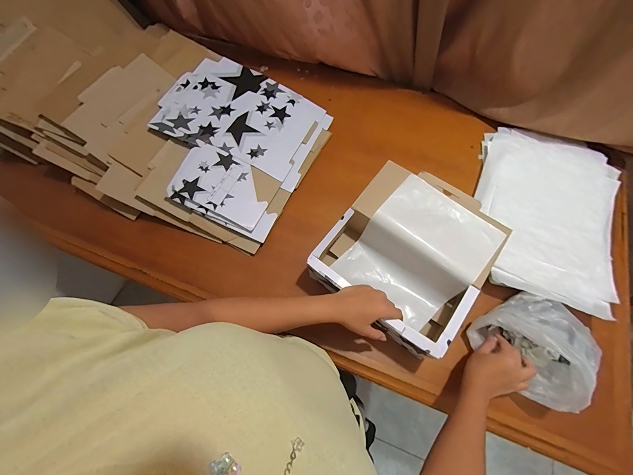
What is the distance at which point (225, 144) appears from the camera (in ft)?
2.232

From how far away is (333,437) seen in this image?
8.65 inches

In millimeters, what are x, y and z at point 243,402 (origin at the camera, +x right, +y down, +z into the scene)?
(-53, 119, 203)

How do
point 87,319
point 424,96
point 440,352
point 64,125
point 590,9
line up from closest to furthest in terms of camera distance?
1. point 87,319
2. point 440,352
3. point 590,9
4. point 64,125
5. point 424,96

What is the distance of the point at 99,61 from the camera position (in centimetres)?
76.2

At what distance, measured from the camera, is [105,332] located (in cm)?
20.6

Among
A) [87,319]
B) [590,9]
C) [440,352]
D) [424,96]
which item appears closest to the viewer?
[87,319]

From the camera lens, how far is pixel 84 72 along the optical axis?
0.735 meters

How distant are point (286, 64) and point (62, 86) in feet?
1.958

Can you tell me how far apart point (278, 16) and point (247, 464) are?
3.012 feet

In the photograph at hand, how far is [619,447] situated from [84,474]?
30.38 inches

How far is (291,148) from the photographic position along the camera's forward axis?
72.0cm

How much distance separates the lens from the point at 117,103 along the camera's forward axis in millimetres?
693

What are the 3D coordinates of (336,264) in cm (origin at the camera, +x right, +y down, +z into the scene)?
(4.4, 5.8, 60.8)

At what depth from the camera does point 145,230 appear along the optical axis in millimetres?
688

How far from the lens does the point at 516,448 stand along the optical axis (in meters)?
1.119

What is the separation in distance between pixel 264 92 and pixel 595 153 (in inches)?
33.81

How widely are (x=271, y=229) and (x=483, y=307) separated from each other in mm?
496

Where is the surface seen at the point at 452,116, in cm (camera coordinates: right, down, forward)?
(38.0, -33.9, 78.6)

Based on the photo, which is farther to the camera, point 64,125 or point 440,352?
point 64,125

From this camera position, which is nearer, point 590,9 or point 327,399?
point 327,399

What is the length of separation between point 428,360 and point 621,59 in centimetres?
65.0

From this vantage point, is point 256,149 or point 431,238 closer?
point 431,238
